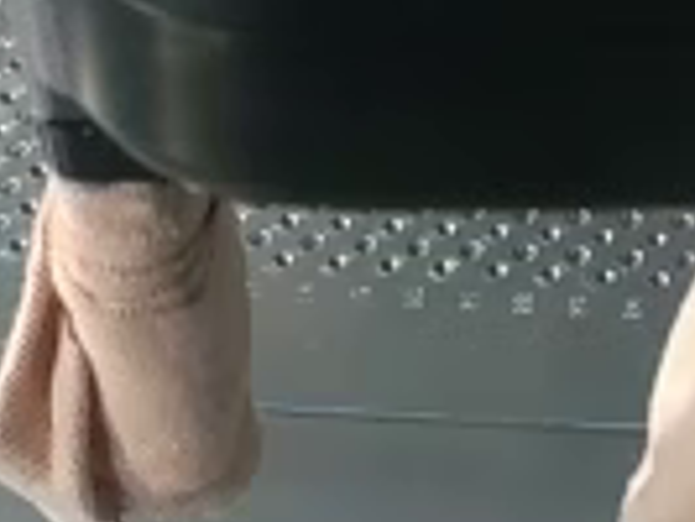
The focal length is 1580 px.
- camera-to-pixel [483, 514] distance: 52 centimeters
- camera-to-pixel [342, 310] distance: 58 centimeters
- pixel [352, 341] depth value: 57 centimeters
